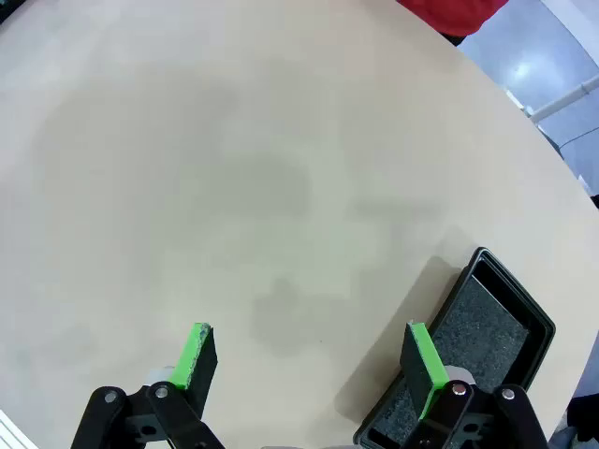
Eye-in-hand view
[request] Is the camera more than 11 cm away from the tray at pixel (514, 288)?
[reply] Yes.
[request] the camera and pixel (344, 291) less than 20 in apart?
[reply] Yes.
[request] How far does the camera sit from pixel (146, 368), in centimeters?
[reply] 22.1
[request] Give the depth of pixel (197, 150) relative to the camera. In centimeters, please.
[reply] 25.2
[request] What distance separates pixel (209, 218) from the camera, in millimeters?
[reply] 246
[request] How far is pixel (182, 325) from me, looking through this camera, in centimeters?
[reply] 23.1
